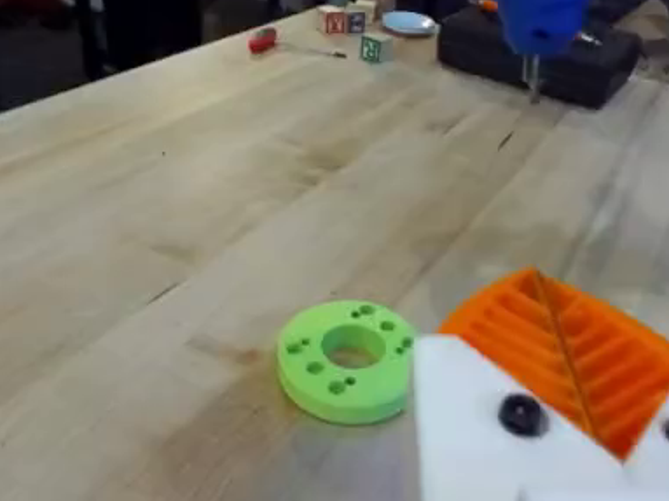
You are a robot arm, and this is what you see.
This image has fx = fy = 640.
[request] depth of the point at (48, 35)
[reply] 336.7 centimetres
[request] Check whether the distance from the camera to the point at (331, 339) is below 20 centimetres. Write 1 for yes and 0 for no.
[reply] 0
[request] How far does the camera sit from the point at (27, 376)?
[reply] 37.2 centimetres
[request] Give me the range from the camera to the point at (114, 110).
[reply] 66.3 centimetres
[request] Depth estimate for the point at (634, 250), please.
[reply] 52.0 centimetres
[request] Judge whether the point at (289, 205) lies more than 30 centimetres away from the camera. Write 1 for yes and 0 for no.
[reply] 1
